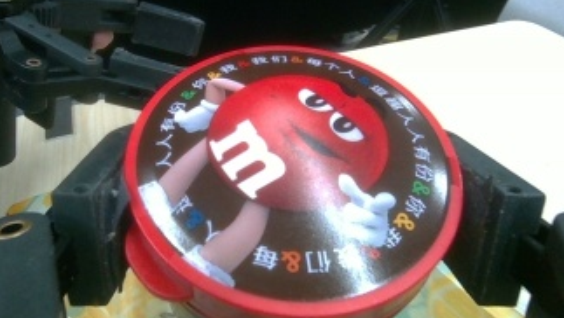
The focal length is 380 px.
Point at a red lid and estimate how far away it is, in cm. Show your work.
Location: (290, 177)
Endpoints: (128, 181), (460, 181)
Size in pixels = 460 - 128 = 332 px
Real size: about 6.5 cm
Depth = focal length * real size / size in pixels = 380 * 6.5 / 332 = 7.4 cm
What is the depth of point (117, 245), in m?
0.07
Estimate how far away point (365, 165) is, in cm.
7.7
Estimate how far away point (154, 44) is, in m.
0.23
